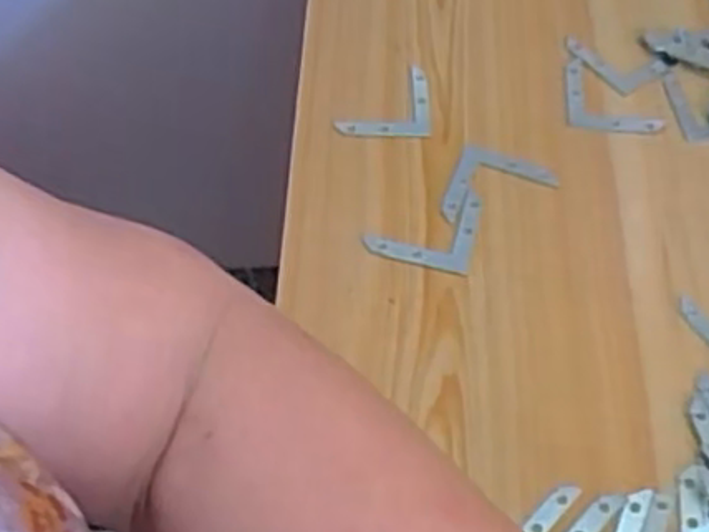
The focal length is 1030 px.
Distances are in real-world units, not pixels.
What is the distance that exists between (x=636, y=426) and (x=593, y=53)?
19.3cm

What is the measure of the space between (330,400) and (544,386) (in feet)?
0.369

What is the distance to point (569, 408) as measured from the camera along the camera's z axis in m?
0.378

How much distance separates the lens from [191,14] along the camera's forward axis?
55.8cm

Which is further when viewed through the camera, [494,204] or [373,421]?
[494,204]

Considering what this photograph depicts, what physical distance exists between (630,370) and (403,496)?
136mm

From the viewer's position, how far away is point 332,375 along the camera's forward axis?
1.017ft

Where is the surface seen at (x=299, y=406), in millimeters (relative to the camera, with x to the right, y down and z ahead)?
(-16, 40, 300)

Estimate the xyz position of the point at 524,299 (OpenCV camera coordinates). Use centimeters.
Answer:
(6.7, 1.3, 40.7)

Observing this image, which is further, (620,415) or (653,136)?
(653,136)

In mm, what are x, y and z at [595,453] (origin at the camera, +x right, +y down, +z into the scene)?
(84, 65, 366)

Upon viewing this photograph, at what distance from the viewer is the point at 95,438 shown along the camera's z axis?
282 mm

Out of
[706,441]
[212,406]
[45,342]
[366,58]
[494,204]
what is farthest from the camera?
[366,58]

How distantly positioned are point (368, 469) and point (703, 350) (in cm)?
16.5

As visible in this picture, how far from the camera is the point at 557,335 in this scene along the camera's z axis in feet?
1.306

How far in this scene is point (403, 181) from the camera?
1.436 feet

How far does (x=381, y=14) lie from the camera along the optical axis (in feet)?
1.651

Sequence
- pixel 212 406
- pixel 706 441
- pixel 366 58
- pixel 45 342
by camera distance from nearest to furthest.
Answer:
pixel 45 342
pixel 212 406
pixel 706 441
pixel 366 58

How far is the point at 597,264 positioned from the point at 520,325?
43 millimetres

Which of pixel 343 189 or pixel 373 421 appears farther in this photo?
pixel 343 189

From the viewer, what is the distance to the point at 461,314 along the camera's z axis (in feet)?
1.312

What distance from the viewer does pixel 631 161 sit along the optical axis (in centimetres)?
45.3

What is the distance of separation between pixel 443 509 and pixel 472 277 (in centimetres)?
13.9
